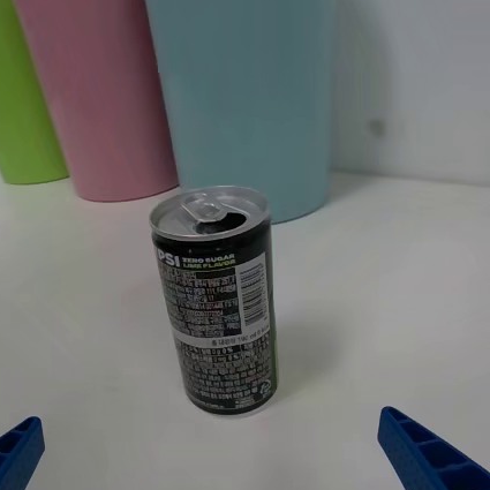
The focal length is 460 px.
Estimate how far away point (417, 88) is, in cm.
41.6
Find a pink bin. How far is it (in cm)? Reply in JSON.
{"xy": [89, 38], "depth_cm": 41.2}
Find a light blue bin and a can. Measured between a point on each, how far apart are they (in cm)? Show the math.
Light blue bin: pixel (242, 42), depth ~ 32.8 cm
Can: pixel (213, 262), depth ~ 18.2 cm
Gap in the image plane ~ 17.4 cm
Depth gap = 32.8 - 18.2 = 14.6 cm
Total distance = sqrt(gap in the image plane**2 + depth gap**2) = sqrt(17.4**2 + 14.6**2) = 22.7 cm
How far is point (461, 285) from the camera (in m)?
0.300
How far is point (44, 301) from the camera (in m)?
0.347
